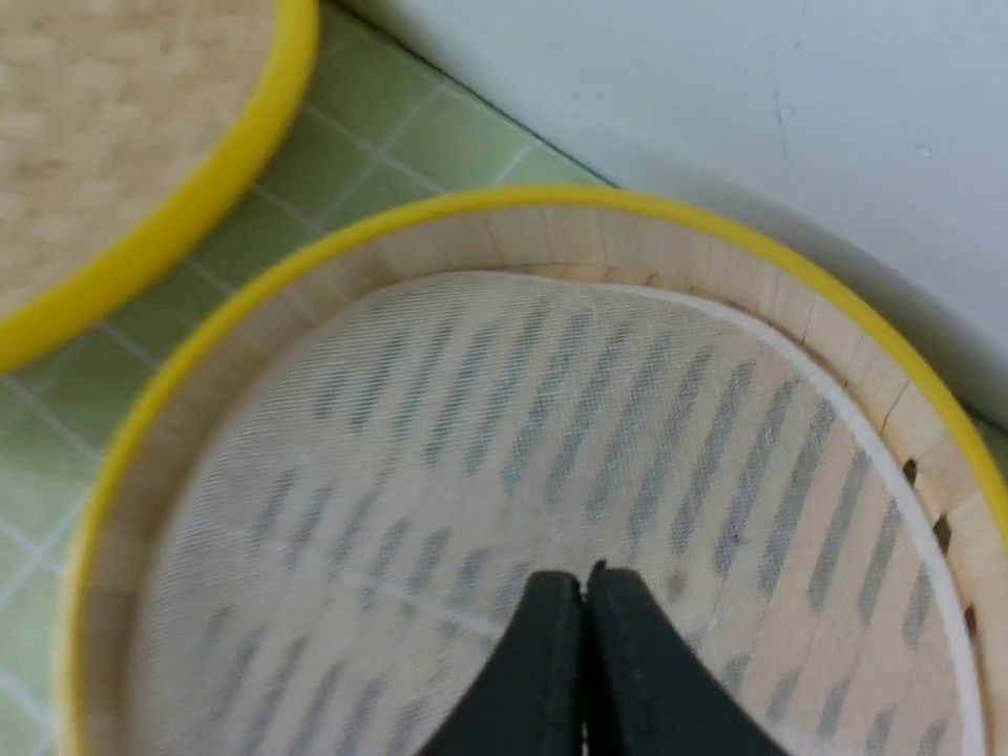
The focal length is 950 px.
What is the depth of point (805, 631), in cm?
26.9
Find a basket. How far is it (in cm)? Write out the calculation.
Location: (877, 657)
Endpoints: (103, 470), (996, 470)
Apparent size = 996 - 103 = 893 px
Real size ≈ 23.8 cm
Depth = focal length * real size / apparent size = 950 * 23.8 / 893 = 25.3 cm
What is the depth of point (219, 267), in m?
0.36
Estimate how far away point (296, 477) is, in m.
0.29
